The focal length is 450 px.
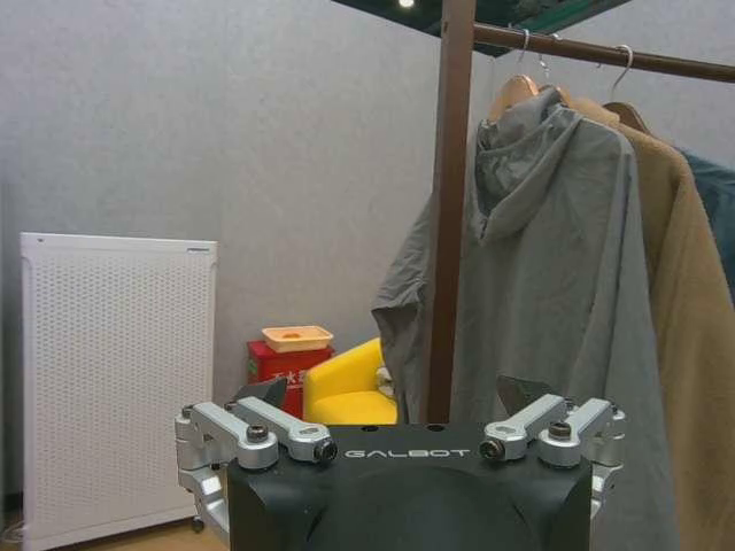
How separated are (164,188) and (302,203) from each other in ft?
1.936

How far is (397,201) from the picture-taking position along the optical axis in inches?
92.36

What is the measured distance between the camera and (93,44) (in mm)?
1644

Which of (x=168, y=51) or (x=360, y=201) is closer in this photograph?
(x=168, y=51)

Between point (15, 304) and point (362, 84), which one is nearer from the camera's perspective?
point (15, 304)

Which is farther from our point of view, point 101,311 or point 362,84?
point 362,84

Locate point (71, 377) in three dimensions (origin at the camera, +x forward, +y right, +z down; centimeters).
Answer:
(139.8, -93.2, 29.9)

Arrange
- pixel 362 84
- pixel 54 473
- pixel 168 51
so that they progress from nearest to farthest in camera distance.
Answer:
pixel 54 473
pixel 168 51
pixel 362 84

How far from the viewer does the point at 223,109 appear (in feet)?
6.192

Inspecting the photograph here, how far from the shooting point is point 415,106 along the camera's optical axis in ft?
7.651

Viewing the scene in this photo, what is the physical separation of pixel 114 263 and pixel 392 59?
162.0cm

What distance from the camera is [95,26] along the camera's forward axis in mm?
1642

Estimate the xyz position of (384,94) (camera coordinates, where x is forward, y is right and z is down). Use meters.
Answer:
(2.241, 0.069, -0.928)

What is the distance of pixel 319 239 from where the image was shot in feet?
7.099

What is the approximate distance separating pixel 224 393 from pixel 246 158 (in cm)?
103.0

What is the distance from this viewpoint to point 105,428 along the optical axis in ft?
4.805

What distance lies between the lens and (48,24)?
157.7cm

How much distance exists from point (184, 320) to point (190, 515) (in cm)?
74.5

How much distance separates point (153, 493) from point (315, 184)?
141.1cm

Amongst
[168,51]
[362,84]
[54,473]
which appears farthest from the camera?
[362,84]

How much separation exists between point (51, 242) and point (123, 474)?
0.799m

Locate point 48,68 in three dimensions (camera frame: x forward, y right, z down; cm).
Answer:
(158.8, -114.0, -75.6)

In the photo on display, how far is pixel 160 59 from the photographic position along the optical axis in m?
1.755
